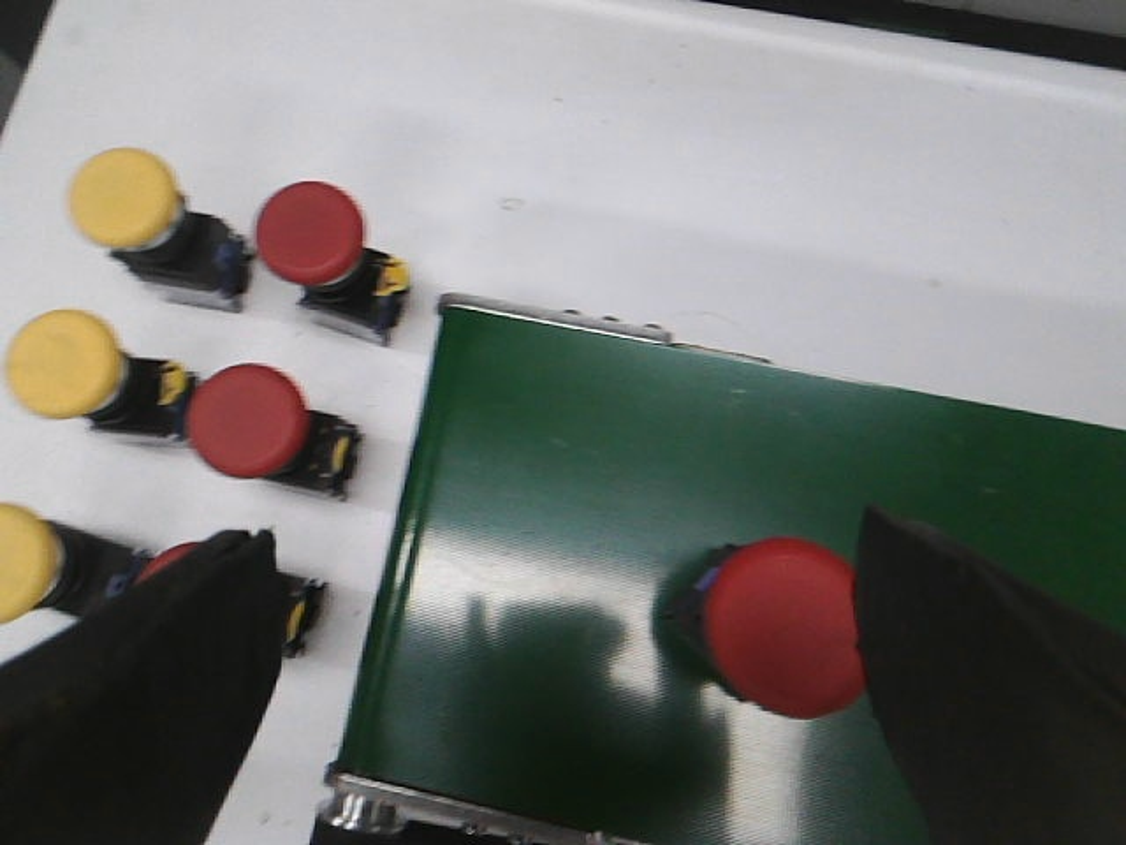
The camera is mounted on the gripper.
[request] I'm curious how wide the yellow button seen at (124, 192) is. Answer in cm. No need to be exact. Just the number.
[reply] 4
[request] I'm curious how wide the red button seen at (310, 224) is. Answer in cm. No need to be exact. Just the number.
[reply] 4
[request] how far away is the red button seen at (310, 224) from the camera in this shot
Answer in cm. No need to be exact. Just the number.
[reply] 29
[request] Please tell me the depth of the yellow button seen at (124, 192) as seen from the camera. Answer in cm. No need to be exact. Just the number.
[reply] 30
